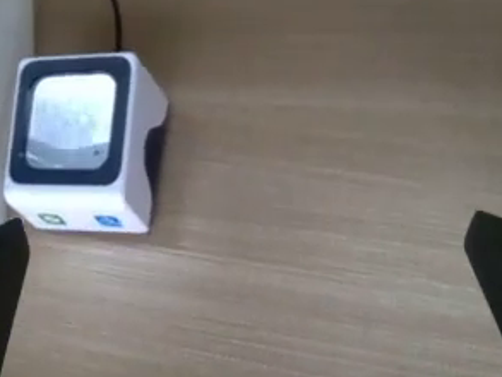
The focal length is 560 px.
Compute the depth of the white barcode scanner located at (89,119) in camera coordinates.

38.3 cm.

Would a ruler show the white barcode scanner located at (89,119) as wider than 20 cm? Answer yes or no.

No.

